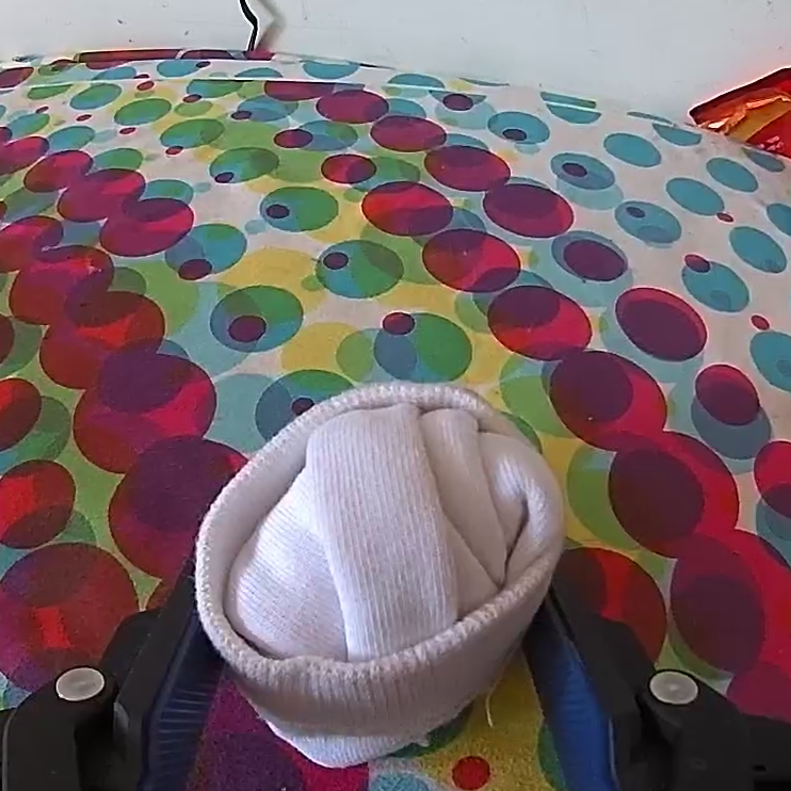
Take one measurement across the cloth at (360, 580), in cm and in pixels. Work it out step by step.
Real span ≈ 5.3 cm
Endpoints: (237, 682), (527, 443)
Span in the image = √((527 - 237)² + (682 - 443)²) = 376 px
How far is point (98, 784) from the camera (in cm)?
6.1
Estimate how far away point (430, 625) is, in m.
0.082
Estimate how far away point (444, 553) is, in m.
0.083
